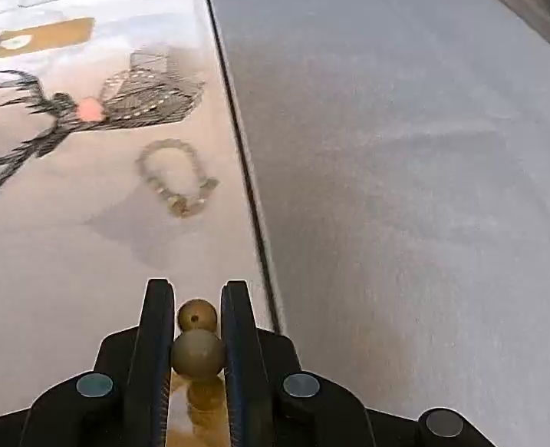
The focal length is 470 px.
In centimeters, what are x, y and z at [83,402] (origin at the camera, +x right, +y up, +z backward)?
(-3.2, -3.2, -7.4)

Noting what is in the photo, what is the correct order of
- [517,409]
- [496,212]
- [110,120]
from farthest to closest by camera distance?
[110,120] > [496,212] > [517,409]

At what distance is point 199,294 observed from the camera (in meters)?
0.24

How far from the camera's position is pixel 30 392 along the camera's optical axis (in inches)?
7.87

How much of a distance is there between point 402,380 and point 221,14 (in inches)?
14.76

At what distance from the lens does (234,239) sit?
0.27 meters

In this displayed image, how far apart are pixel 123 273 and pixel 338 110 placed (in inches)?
7.60

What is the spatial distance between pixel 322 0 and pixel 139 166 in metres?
0.29

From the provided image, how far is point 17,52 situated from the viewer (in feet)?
1.31

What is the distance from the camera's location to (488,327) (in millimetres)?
231

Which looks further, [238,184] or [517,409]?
[238,184]

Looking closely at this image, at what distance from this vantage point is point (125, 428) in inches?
2.88

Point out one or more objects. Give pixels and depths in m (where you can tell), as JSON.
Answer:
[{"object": "gold clasp", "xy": [183, 207], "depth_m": 0.279}, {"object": "pink-stoned necklace", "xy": [92, 107]}, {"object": "grey cloth", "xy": [422, 187], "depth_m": 0.293}, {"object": "yellow bead bracelet", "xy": [195, 349]}]

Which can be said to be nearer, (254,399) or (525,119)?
(254,399)

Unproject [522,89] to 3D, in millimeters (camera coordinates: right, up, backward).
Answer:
(218, 106, -357)

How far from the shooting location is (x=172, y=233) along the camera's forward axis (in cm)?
26.6

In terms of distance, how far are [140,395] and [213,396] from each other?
4.1 cm

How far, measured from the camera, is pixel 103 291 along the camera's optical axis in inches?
9.46
